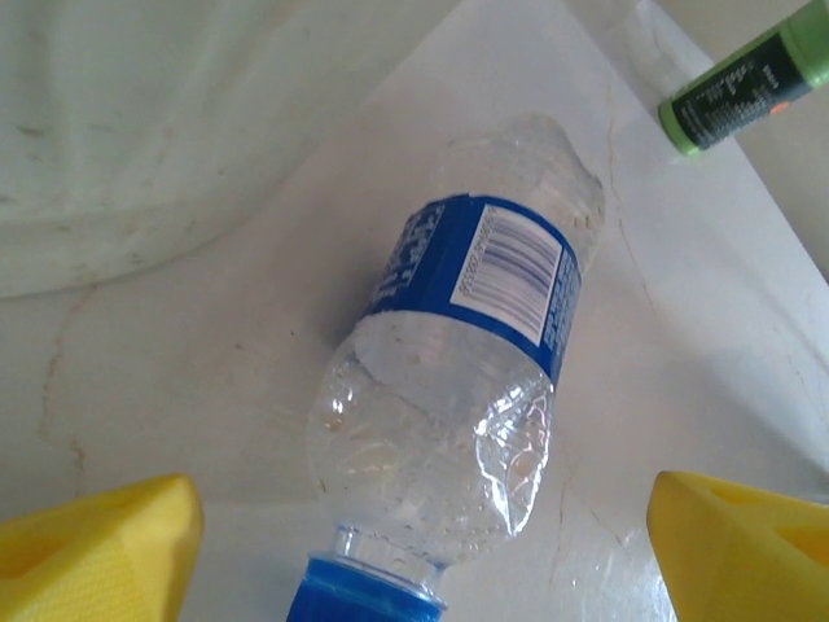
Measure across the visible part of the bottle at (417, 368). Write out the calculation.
Physical span ≈ 5.3 cm
Opposite edges: (338, 350), (552, 400)
Span in pixels = √((552 - 338)² + (400 - 350)²) = 220 px
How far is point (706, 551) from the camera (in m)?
0.076
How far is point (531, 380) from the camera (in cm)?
11.8
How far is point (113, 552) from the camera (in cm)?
7.0
